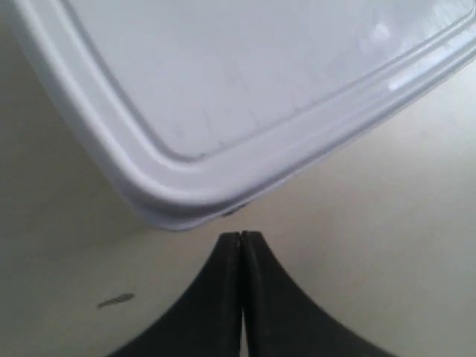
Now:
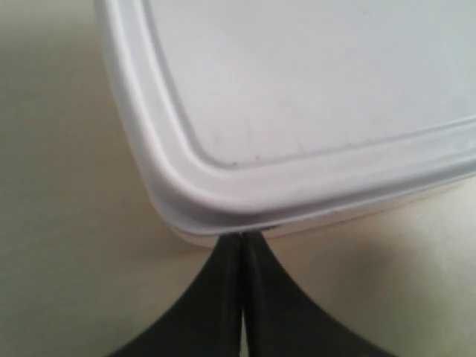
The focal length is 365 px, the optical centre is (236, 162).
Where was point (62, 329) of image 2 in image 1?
out of view
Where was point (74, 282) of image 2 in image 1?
out of view
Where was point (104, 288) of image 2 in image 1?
out of view
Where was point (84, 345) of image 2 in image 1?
out of view
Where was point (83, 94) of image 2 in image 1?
out of view
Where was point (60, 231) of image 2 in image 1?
out of view
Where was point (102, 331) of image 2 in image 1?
out of view
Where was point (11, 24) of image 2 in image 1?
out of view
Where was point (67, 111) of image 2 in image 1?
out of view
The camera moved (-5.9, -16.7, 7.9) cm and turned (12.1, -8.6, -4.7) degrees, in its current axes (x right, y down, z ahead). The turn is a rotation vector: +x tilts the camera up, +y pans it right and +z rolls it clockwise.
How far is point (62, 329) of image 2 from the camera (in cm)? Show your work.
Match in image 1: out of view, so can't triangulate
Depth ≈ 12.7 cm
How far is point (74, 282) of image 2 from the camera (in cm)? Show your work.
Match in image 1: out of view, so can't triangulate
Depth ≈ 13.3 cm
